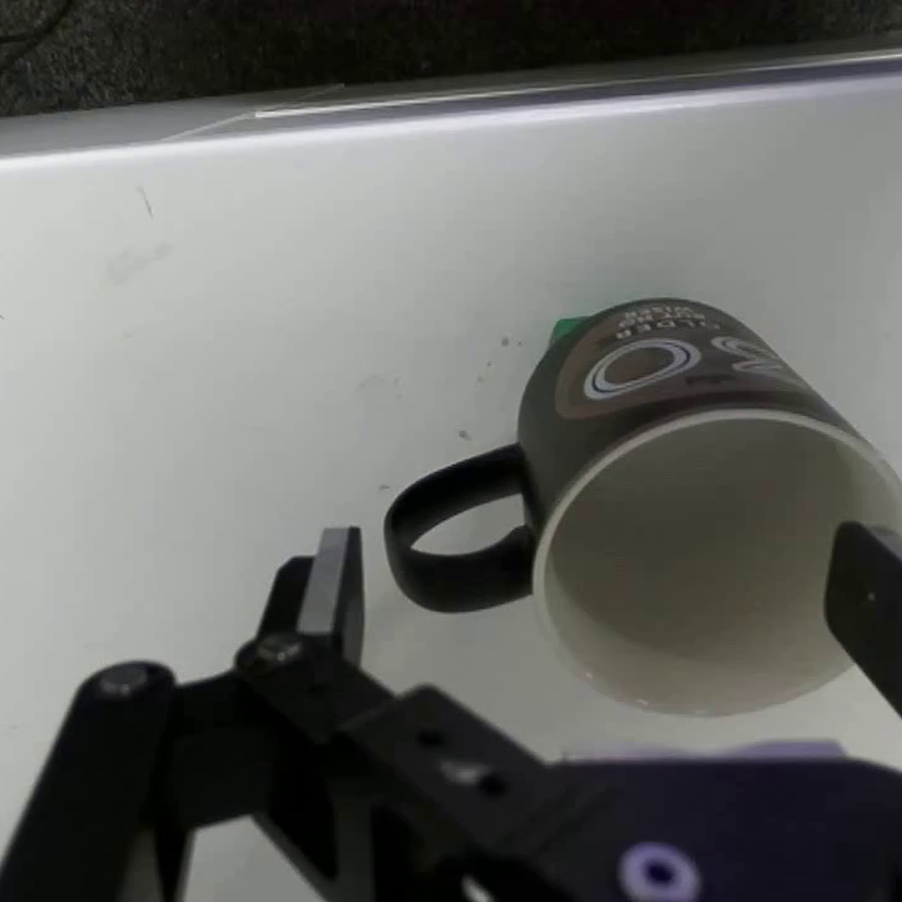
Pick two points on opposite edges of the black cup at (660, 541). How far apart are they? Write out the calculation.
Real size ≈ 8.5 cm
Endpoints: (560, 642), (812, 389)
Apparent size = sqrt((812 - 560)^2 + (642 - 389)^2) = 357 px
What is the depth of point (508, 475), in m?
0.26
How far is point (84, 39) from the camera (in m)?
1.10
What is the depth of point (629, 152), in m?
0.29
